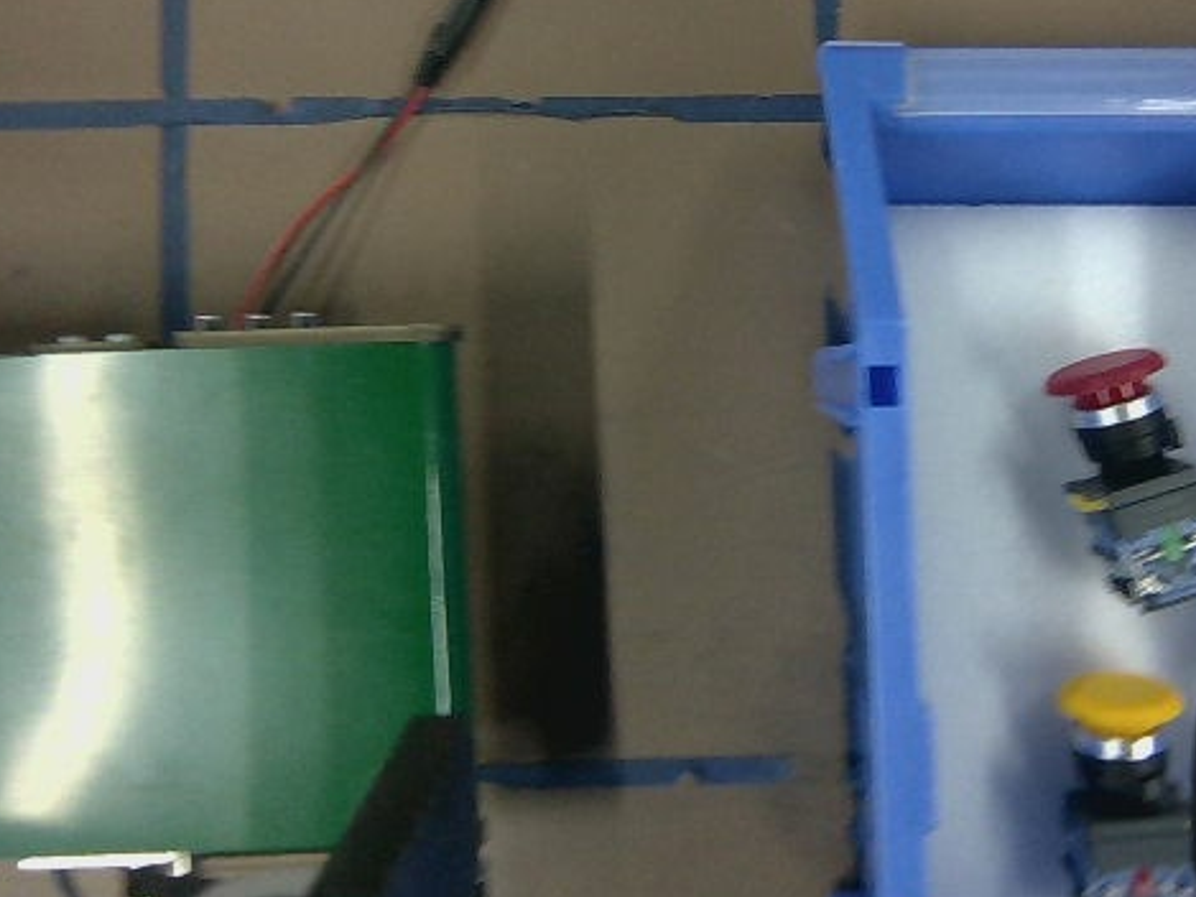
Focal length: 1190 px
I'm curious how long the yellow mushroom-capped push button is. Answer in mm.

37 mm

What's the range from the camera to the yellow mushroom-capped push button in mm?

376 mm

